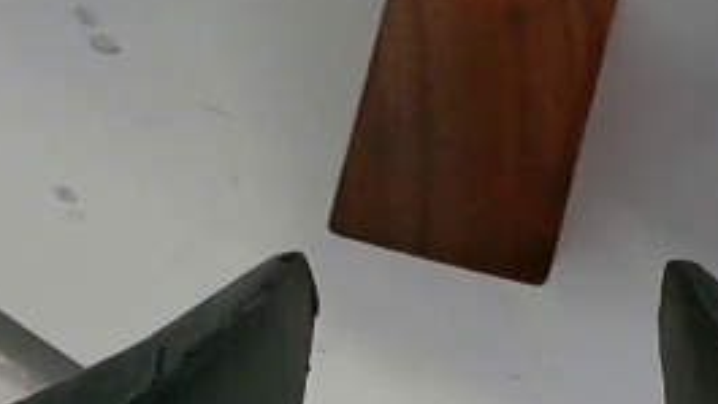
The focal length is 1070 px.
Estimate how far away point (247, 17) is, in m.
0.16
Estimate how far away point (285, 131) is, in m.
0.17
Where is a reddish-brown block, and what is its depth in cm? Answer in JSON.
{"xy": [464, 142], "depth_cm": 14.1}
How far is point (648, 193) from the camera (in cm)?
16.3
